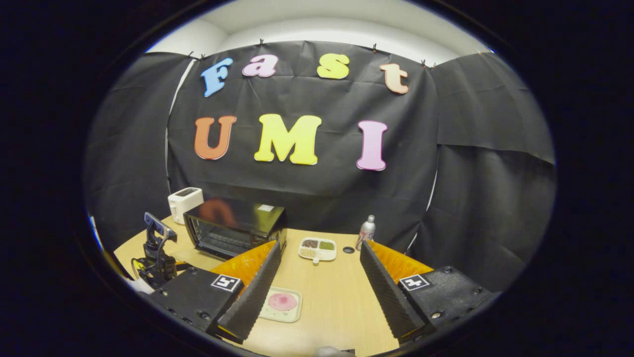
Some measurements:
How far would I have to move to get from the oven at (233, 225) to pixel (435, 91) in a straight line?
1325 millimetres.
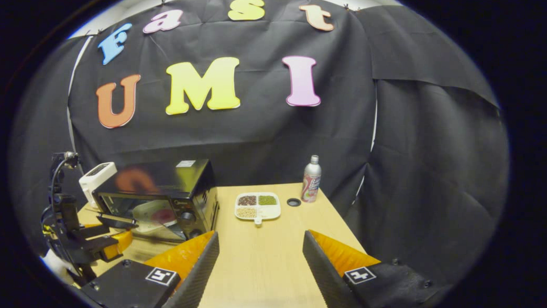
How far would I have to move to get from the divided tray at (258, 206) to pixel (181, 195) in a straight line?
312 millimetres.
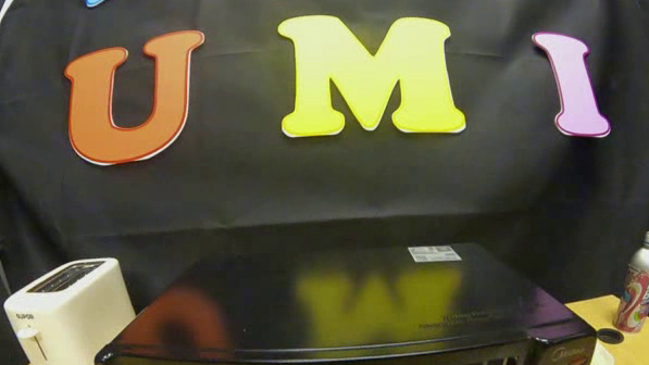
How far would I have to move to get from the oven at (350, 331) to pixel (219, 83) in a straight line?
531 millimetres.
